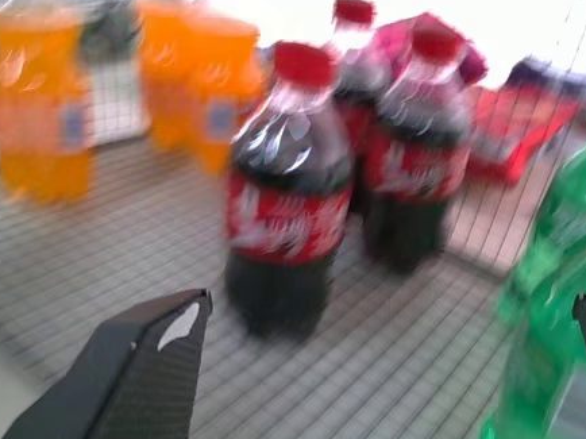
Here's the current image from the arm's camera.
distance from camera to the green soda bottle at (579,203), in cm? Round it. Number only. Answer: 28
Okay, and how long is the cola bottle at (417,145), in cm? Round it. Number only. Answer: 15
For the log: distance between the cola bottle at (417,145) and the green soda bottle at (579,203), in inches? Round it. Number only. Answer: 4
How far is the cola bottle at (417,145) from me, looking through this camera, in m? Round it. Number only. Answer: 0.31
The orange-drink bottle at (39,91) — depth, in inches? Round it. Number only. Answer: 13
